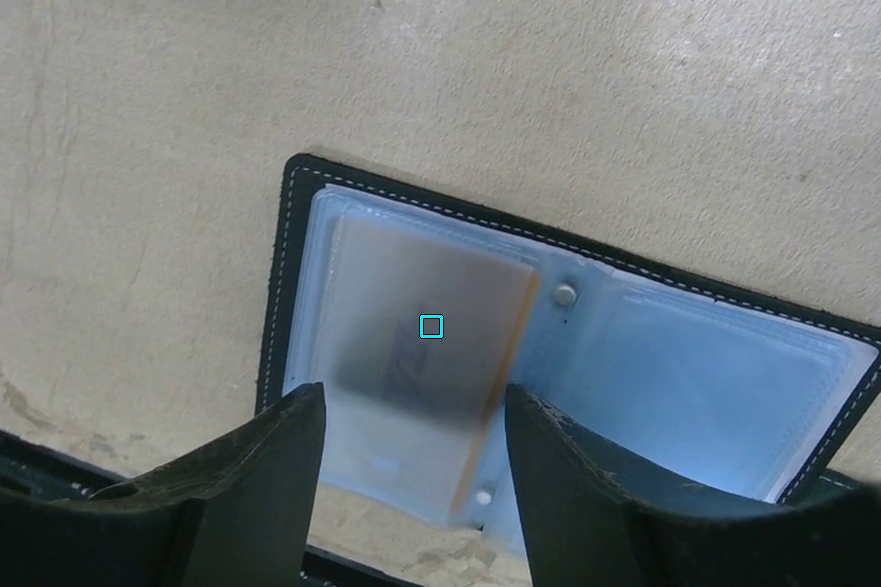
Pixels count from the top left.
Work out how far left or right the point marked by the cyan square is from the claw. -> right: 5 mm
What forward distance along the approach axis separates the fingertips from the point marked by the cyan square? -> 18 mm
